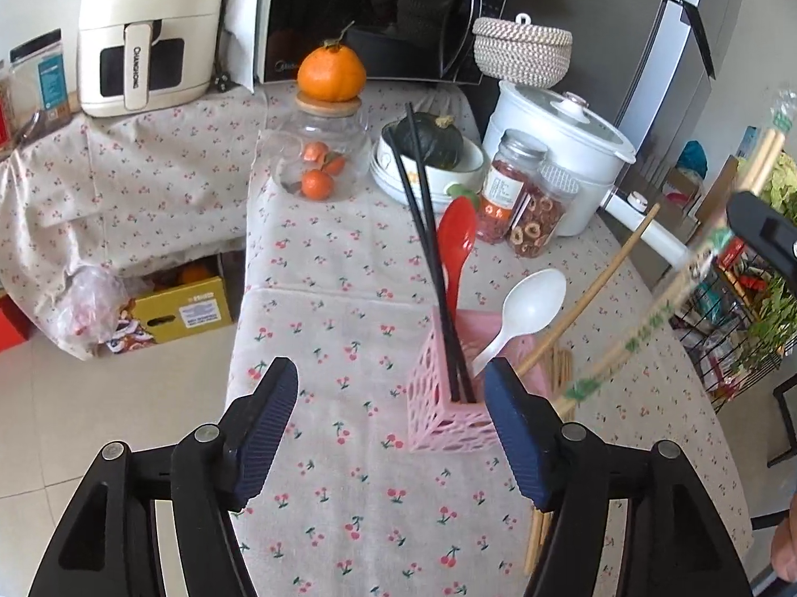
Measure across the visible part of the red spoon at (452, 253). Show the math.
True span ≈ 6.5 cm
Endpoints: (445, 298), (463, 196)
Span in the image = √((463 - 445)² + (298 - 196)²) = 104 px
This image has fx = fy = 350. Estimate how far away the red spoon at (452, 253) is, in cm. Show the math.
Depth = focal length × true span / span in the image = 350 × 6.5 / 104 = 21.9 cm
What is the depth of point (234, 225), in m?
0.56
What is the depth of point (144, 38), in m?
0.26
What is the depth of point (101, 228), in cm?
38.3
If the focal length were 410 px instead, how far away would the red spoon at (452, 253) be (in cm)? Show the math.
Depth = focal length × true span / span in the image = 410 × 6.5 / 104 = 25.6 cm
